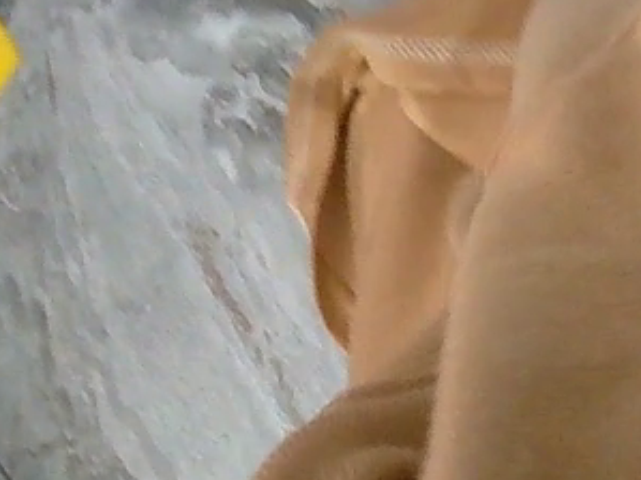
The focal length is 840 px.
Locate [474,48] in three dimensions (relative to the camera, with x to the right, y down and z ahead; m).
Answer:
(0.043, -0.054, 0.241)

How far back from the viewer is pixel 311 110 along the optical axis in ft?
0.96

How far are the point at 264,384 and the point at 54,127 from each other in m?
0.26

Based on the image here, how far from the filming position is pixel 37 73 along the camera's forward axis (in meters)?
0.54

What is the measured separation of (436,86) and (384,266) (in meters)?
0.06

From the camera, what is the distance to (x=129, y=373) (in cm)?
42.8

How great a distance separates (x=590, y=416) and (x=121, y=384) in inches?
15.32

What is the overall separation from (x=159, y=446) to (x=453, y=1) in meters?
0.26

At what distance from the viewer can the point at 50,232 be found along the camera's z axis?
0.51 m

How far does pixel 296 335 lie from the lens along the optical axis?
13.03 inches

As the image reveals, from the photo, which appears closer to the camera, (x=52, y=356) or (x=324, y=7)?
(x=324, y=7)

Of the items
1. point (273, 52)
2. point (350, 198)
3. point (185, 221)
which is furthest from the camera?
point (185, 221)

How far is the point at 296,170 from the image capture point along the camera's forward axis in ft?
1.00

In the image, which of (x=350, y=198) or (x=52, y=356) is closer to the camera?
(x=350, y=198)

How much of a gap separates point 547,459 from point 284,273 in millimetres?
272

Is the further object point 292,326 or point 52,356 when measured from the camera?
point 52,356

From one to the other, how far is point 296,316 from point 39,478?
0.879 feet

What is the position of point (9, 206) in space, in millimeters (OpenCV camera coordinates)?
(-217, -23, 570)

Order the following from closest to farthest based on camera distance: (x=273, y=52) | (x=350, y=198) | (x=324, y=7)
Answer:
(x=350, y=198)
(x=324, y=7)
(x=273, y=52)

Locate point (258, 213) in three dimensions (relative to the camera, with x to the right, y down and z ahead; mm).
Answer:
(-27, -11, 354)

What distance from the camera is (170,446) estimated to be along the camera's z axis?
39.5 cm

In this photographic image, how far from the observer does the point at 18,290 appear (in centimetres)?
54.8

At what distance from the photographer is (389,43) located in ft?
0.86
